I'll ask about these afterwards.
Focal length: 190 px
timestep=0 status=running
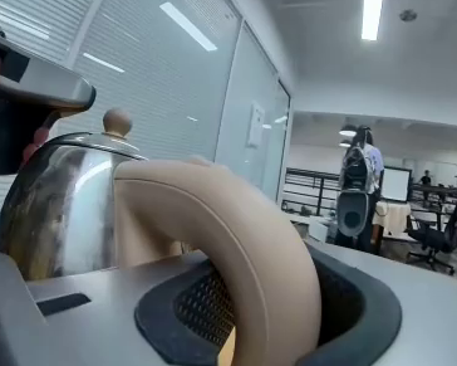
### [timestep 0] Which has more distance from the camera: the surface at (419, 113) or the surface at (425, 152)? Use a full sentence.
Between the surface at (425, 152) and the surface at (419, 113), the more distant from the lens is the surface at (425, 152).

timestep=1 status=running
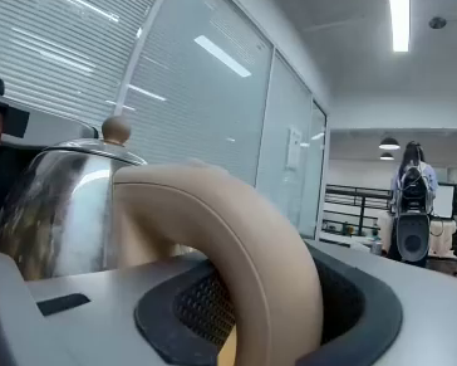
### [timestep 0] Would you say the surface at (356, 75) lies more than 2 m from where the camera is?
Yes.

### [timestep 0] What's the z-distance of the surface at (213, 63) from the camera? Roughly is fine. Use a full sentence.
From where the picture was taken, the surface at (213, 63) is about 1.3 m away.

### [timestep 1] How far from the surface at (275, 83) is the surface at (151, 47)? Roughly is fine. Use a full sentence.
Going straight from the surface at (151, 47) to the surface at (275, 83) covers 1.2 m.

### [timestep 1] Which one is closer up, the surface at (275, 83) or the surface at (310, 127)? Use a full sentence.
Out of the surface at (275, 83) and the surface at (310, 127), closest to the camera is the surface at (275, 83).

